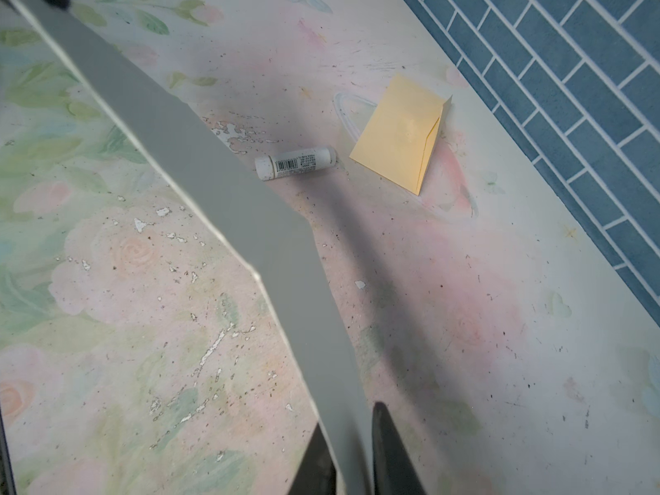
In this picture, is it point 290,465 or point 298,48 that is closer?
point 290,465

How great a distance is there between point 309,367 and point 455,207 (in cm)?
38.7

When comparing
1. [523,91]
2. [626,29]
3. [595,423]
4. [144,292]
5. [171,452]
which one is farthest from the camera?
[523,91]

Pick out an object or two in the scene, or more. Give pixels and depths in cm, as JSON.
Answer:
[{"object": "white glue stick", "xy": [295, 163], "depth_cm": 34.7}]

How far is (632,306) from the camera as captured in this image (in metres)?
0.390

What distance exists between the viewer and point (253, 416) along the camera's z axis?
9.83 inches

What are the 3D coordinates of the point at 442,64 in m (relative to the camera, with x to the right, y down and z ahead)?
(0.222, -0.335, 0.544)

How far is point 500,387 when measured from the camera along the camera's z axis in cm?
30.1

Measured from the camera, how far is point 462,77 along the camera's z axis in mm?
540

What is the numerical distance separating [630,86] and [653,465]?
461mm

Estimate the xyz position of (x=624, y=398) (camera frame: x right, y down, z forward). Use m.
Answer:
(0.383, 0.183, 0.325)

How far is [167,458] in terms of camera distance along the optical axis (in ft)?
0.748

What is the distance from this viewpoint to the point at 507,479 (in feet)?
0.862

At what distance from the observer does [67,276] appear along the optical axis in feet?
0.891

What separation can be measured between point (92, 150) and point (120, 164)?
0.031 meters

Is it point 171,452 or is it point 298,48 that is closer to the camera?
point 171,452

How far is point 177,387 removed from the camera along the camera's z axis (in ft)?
0.817

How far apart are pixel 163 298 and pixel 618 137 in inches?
24.66
